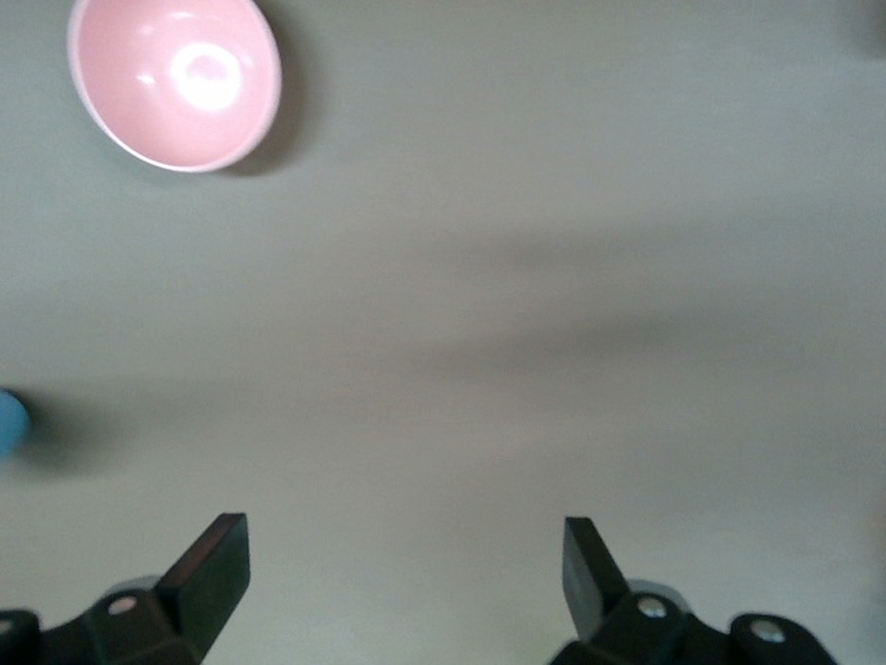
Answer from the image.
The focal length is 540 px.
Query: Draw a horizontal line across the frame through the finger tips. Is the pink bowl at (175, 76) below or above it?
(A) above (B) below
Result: A
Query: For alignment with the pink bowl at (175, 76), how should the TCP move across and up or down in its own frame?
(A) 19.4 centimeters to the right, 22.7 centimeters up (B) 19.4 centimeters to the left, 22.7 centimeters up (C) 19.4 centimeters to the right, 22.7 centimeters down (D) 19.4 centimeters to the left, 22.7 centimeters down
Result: B
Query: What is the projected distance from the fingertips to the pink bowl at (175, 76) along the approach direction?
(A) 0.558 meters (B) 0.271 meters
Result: B
